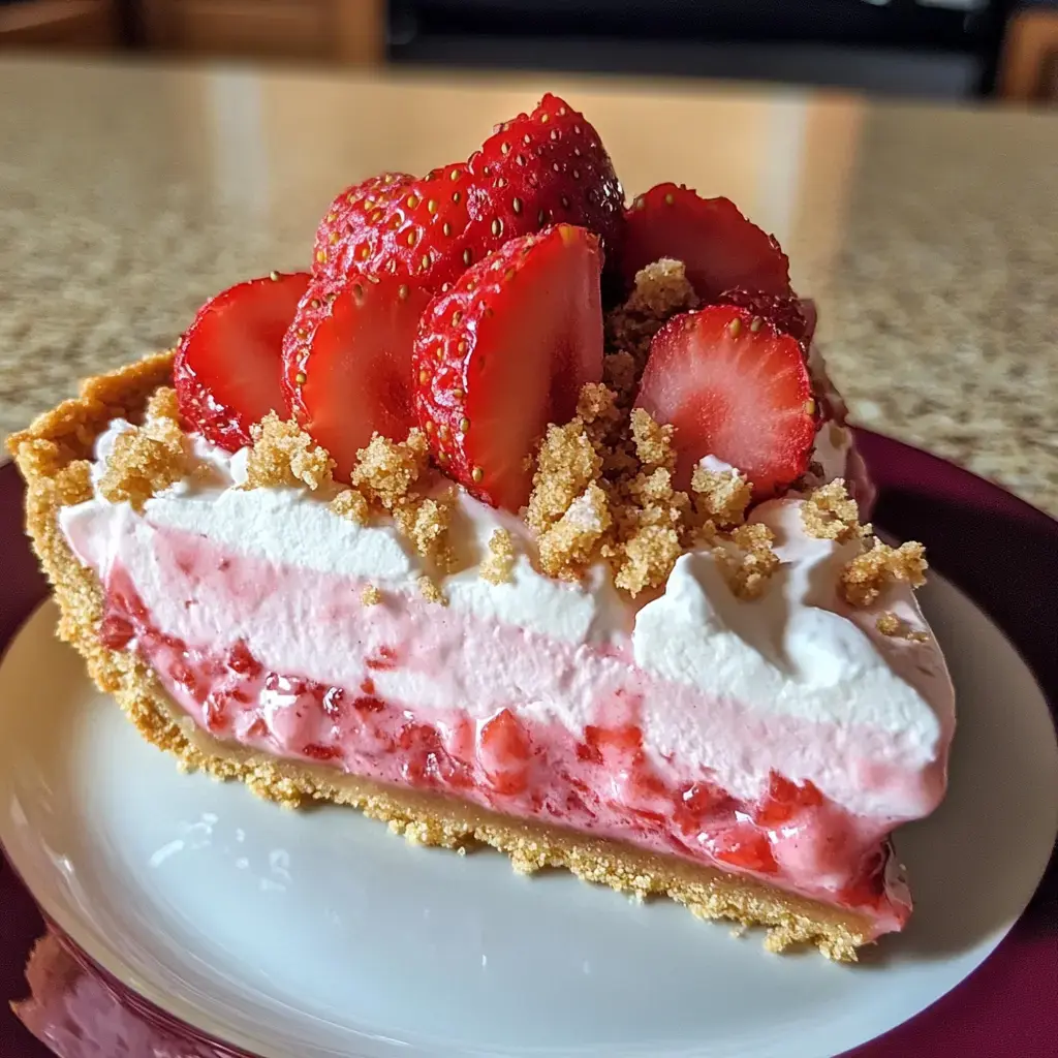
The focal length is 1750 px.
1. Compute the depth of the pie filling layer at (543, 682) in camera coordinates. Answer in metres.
0.208 metres
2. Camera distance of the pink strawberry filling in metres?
0.213 metres
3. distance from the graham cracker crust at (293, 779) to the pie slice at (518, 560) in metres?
0.048 metres
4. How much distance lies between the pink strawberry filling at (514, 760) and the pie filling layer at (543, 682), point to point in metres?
0.012 metres
